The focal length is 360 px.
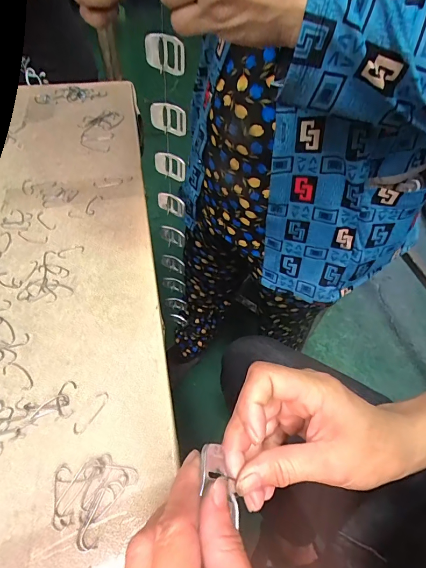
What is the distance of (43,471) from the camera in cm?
29.5

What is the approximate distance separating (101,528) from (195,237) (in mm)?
494

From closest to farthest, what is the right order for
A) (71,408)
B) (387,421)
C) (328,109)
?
(387,421) → (328,109) → (71,408)

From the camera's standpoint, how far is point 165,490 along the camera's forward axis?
29.0cm

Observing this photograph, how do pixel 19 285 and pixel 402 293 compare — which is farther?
pixel 402 293

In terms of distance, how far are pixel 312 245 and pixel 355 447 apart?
1.051 ft

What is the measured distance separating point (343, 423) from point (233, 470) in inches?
2.68

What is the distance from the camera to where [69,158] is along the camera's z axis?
21.07 inches

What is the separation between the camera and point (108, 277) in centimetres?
41.0

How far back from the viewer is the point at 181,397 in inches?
44.05

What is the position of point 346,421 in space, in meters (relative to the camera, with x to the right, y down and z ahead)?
(0.075, 0.077, 0.203)

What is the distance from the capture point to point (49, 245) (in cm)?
43.3

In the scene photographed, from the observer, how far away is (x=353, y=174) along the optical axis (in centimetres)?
39.0

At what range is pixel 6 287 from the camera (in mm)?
399

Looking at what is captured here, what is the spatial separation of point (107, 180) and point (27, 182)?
0.108 metres

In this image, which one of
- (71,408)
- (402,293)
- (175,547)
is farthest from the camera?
(402,293)

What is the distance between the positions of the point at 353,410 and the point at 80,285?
1.009 ft

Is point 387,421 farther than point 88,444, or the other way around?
point 88,444

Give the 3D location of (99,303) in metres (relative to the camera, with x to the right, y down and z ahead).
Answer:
(-0.122, 0.021, 0.390)

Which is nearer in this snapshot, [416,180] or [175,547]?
[175,547]

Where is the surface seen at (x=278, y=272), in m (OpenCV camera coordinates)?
(0.098, -0.017, 0.538)

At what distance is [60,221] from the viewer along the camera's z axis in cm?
45.8

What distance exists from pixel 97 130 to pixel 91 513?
0.525m
